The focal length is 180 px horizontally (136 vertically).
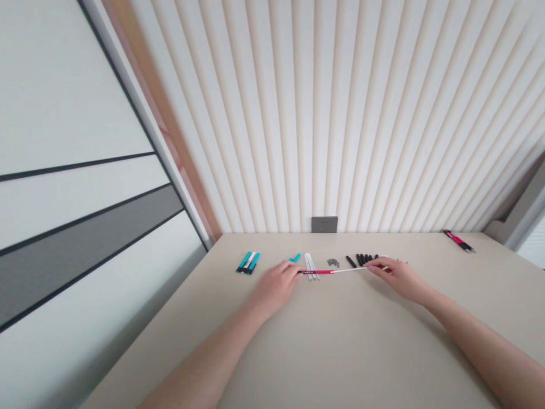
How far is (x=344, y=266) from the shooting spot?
0.449m

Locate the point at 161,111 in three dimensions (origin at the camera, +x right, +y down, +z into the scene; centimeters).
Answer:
(-23.4, -27.0, 45.6)

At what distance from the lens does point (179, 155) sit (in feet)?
1.711

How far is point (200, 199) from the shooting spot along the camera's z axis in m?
0.613

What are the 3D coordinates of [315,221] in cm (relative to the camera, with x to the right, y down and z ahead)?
(14.6, 7.5, 59.0)

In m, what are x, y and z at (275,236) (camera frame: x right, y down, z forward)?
(0.014, 0.145, 0.640)

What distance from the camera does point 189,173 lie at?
0.557m

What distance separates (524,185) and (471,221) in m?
0.208

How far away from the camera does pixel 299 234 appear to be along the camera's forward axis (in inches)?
25.20

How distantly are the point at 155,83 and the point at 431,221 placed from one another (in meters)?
0.889

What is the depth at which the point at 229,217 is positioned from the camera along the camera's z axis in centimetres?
64.6

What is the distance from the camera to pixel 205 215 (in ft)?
2.146

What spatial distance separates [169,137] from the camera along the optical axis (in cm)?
48.9

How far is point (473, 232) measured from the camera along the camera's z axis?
1.733 feet

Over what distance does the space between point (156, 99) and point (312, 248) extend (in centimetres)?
60.3
